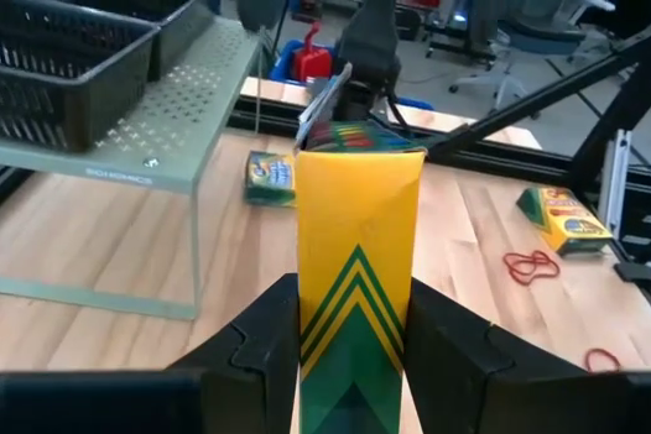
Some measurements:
Left/right direction to push the yellow-and-green cardboard crayon box at (574,234) to the tray at (3,55): left.
The way the yellow-and-green cardboard crayon box at (574,234) must go, vertically in the frame, to land at the tray at (3,55) is up.
the depth move for the tray at (3,55) to reach the yellow-and-green cardboard crayon box at (574,234), relative to the camera, is farther
